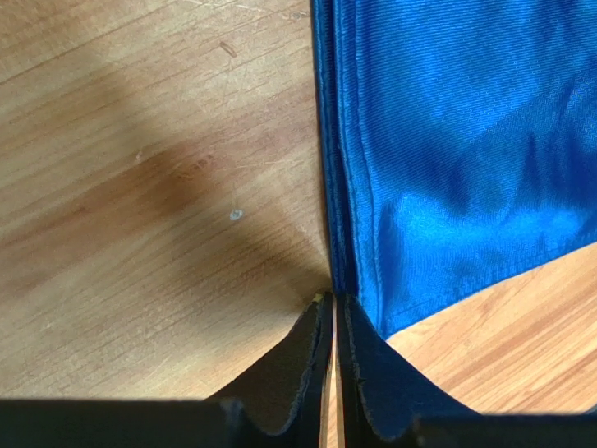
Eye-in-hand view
[INFO] distance from camera to point (75, 100): 3.8 inches
[INFO] sensor-to-point (273, 233) distance: 5.2 inches
[INFO] farther object (point (203, 276) | point (317, 3)): point (203, 276)
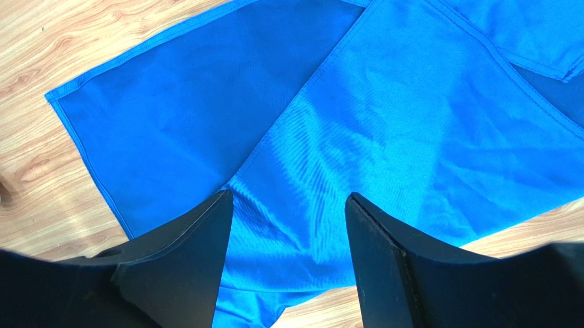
[INFO] distance from camera to point (395, 57): 9.3 inches
[INFO] sensor-to-point (219, 27) distance: 9.7 inches
[INFO] farther object (point (367, 21) | point (239, 176)): point (239, 176)
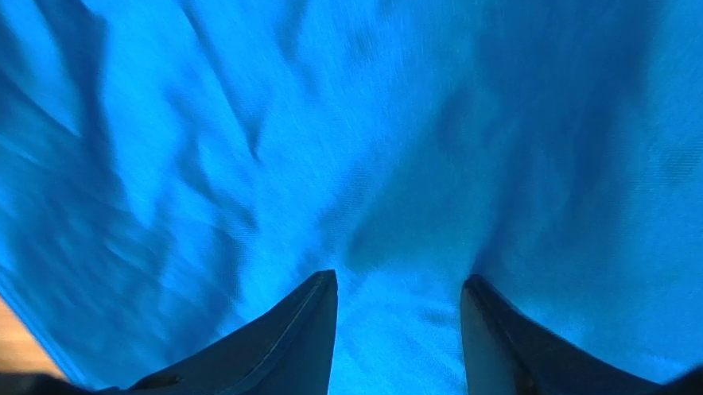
[INFO] distance from camera to point (105, 301): 8.6 inches
[INFO] sensor-to-point (665, 185) distance: 4.4 inches
[INFO] farther object (point (72, 63) | point (179, 288)): point (179, 288)
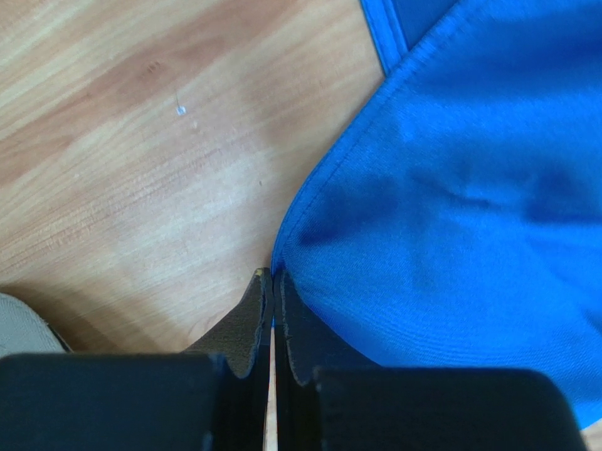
[INFO] distance from camera to point (586, 150): 5.0 inches
[INFO] sensor-to-point (379, 139) distance: 5.2 inches
